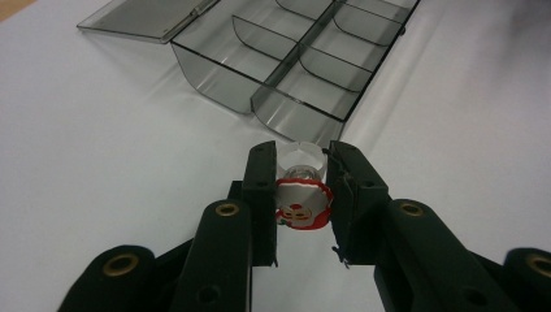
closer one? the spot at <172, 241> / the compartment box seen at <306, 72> The spot at <172, 241>
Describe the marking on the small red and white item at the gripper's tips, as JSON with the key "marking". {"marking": "cartoon face"}
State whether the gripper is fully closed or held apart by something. The gripper is held partly open by a small object between its fingers.
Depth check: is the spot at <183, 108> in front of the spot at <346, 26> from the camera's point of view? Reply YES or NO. YES
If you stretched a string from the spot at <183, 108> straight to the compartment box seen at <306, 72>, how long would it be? Around 9.7 centimeters
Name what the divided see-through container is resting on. a white surface
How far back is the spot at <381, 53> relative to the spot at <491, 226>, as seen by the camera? Around 6.5 centimeters
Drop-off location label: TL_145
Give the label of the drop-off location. TL_145
